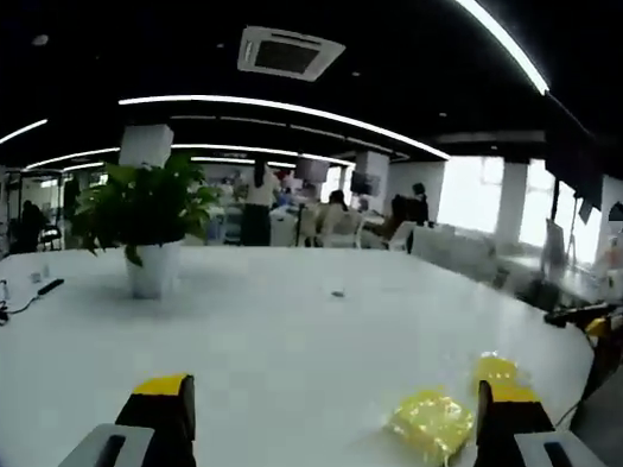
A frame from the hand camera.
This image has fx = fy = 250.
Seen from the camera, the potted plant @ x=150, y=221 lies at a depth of 1.5 feet.
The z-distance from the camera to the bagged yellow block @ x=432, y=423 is 0.6 feet.
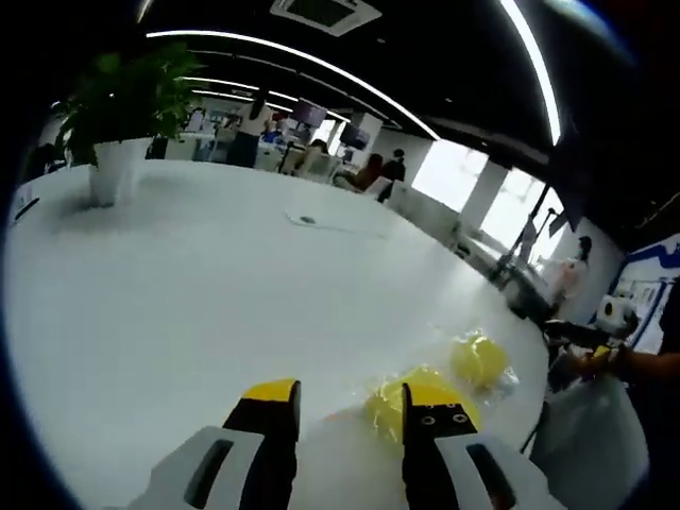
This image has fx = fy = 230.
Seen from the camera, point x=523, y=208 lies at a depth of 11.3 feet.
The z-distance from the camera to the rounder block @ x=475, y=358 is 0.7 feet.
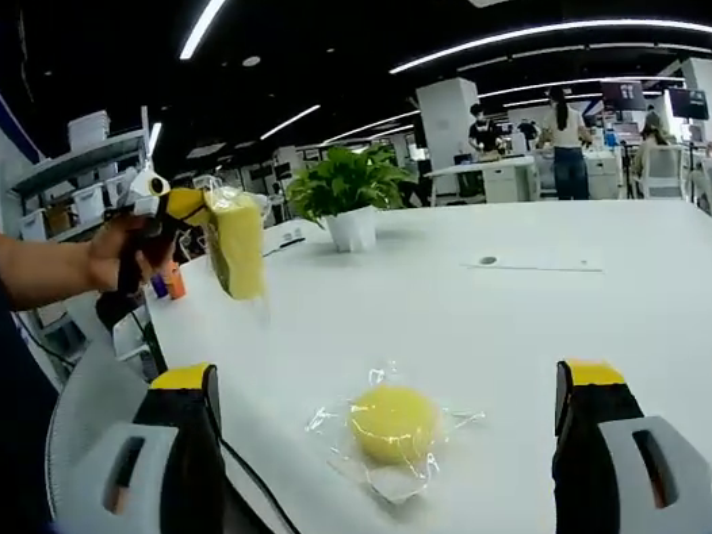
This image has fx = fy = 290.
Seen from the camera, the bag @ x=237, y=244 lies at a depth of 0.7 feet.
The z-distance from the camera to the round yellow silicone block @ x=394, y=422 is 0.7 feet.
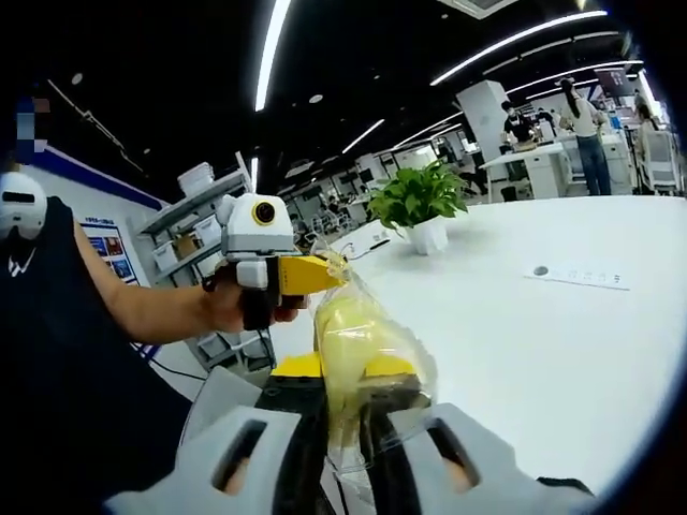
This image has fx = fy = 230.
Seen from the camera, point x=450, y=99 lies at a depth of 13.9 feet.
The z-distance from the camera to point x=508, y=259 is 1.7 feet.
